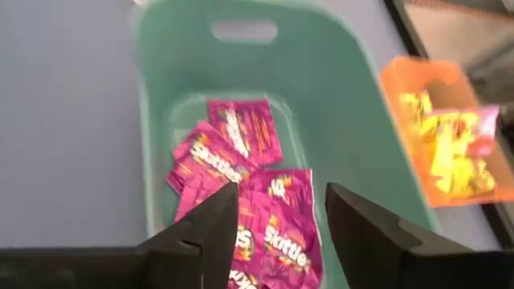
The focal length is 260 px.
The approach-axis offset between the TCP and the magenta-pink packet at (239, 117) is 18.1cm.
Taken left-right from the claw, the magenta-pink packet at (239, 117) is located 3.2cm to the left.
